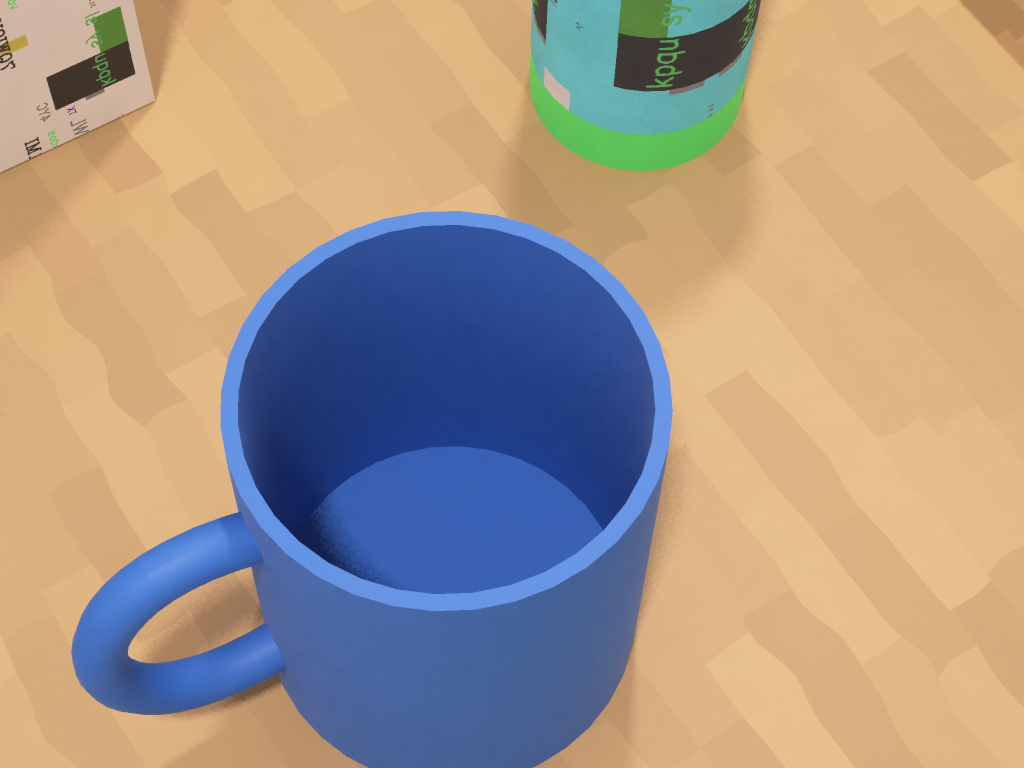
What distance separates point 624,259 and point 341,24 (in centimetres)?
9.5

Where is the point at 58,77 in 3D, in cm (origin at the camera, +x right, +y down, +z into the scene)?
(-10.3, -6.9, 47.7)

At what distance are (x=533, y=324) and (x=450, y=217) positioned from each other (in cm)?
3.3

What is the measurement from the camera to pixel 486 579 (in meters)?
0.44

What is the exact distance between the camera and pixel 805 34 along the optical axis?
51.7cm

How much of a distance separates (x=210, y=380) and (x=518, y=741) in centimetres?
11.5

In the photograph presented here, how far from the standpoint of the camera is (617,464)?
41.6cm

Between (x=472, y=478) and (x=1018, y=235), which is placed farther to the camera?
(x=1018, y=235)

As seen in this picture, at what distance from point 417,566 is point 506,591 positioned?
0.329ft

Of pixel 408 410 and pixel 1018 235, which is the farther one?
pixel 1018 235

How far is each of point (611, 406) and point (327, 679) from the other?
0.07 meters

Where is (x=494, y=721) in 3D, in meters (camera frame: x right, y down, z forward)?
(-0.003, 0.063, 0.395)

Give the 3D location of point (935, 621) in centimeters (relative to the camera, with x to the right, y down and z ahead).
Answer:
(8.9, 5.0, 44.4)

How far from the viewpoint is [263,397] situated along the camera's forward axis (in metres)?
0.39

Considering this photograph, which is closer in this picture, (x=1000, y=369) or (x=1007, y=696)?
(x=1007, y=696)

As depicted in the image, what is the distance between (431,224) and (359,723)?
0.10 m

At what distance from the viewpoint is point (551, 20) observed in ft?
1.53

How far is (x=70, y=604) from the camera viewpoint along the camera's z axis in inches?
17.43

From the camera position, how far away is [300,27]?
51.6 centimetres

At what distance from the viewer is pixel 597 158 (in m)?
0.50

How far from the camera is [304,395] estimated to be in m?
0.41
